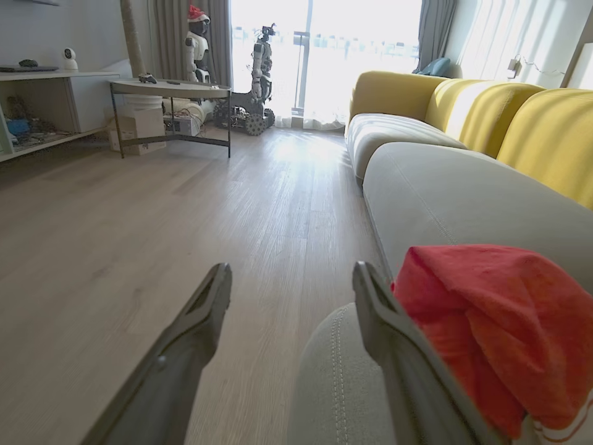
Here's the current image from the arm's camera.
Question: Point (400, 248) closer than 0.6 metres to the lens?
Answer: no

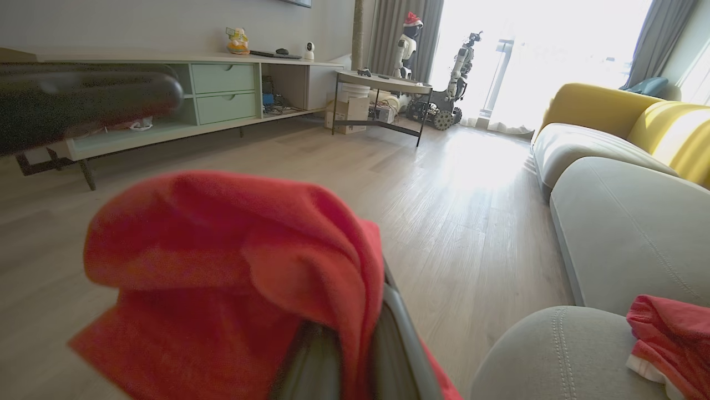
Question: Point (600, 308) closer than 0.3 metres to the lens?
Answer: no

